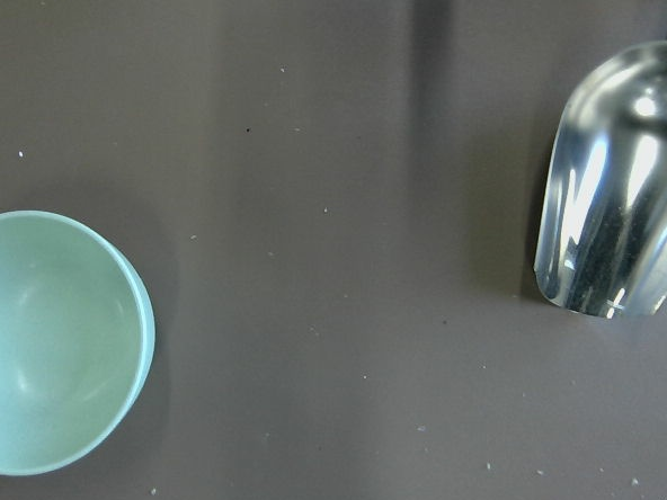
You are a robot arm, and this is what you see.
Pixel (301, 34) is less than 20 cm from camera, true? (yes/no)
no
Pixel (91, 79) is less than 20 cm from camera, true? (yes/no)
no
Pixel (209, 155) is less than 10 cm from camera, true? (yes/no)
no
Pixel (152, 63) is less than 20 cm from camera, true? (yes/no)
no
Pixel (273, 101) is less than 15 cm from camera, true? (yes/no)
no
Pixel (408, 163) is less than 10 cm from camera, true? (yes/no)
no
